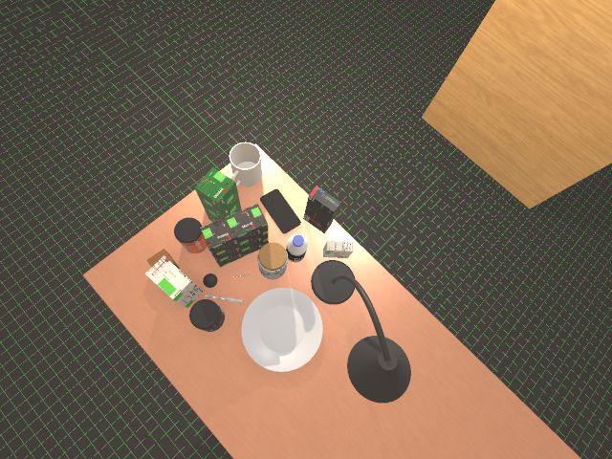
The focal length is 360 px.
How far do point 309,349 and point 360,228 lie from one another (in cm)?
112.7

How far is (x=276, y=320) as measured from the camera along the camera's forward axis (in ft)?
3.285

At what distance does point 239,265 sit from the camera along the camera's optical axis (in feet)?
3.435

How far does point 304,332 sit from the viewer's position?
0.998 meters

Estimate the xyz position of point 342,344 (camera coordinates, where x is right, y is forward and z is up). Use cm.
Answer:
(10.3, 100.0, -32.2)

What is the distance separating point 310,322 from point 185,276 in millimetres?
366

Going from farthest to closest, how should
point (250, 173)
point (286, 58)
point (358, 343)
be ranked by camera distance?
point (286, 58)
point (250, 173)
point (358, 343)

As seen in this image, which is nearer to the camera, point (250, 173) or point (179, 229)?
point (179, 229)

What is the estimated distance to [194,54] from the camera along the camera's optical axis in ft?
7.535

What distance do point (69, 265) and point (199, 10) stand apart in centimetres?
184.1

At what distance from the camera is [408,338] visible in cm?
102.2

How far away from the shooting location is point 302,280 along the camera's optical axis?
104.9cm

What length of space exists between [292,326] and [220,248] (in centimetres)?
30.5

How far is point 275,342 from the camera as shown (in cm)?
98.2

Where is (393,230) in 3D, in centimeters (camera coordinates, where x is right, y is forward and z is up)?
(49.4, 202.0, -0.8)

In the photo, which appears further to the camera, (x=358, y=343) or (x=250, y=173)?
(x=250, y=173)

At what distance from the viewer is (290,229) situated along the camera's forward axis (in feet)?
3.574
